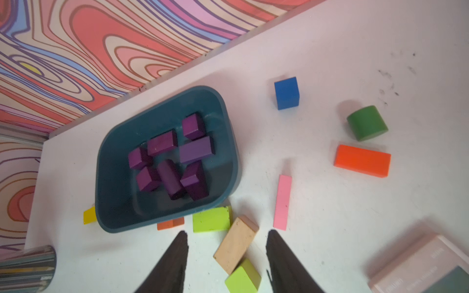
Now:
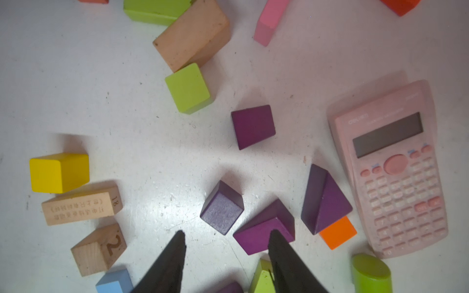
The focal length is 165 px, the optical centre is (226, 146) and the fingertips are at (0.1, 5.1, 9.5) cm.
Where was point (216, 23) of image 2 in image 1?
[247, 235]
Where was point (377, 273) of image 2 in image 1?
out of view
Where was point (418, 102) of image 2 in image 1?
[449, 259]
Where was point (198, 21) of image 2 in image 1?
[236, 237]
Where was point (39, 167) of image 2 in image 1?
out of view
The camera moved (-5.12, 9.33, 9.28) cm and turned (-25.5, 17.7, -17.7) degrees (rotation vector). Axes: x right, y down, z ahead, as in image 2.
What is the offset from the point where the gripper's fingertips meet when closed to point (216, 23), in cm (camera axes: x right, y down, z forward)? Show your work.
In image 1: (247, 235)
Lens distortion: small, but non-square pixels can throw off triangulation
Depth ≈ 13.3 cm
Right of the camera ≈ -0.8 cm
Down from the camera ≈ -9.3 cm
From the fingertips = (right, down, depth) - fingertips = (-0.8, -9.3, 13.3) - (0.1, 5.1, 9.5) = (-0.9, -14.4, 3.8) cm
Between the fingers? no
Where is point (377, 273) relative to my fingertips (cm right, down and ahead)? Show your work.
In image 1: out of view, so can't triangulate
Depth ≈ 15.7 cm
Right of the camera ≈ 14.4 cm
Down from the camera ≈ 11.4 cm
From the fingertips = (right, down, depth) - fingertips = (14.4, 11.4, 15.7) - (0.1, 5.1, 9.5) = (14.3, 6.3, 6.2) cm
Between the fingers? no
